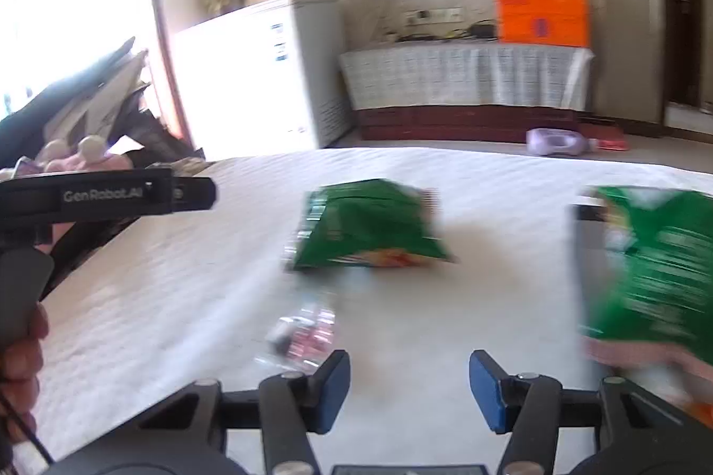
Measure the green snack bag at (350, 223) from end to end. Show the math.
Actual size ≈ 10.4 cm
Opposite edges: (301, 225), (431, 221)
Size in the image = √((431 - 301)² + (225 - 221)²) = 130 px
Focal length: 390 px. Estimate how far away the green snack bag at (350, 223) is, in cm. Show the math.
Depth = focal length · actual size / size in the image = 390 · 10.4 / 130 = 31.2 cm
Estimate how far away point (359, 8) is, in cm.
199.6
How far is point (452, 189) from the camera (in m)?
0.439
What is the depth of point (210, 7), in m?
1.950
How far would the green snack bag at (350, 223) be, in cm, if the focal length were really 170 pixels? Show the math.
Depth = focal length · actual size / size in the image = 170 · 10.4 / 130 = 13.6 cm
